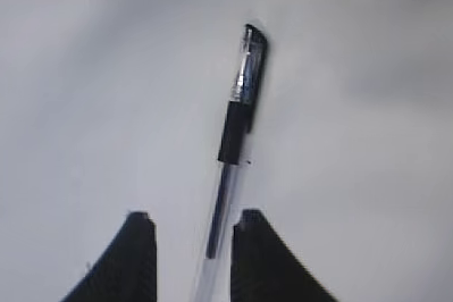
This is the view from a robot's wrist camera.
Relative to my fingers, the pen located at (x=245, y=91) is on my right.
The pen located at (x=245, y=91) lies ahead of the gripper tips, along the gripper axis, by 15.1 cm.
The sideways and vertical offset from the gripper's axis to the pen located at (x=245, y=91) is 2.9 cm right and 3.1 cm down.
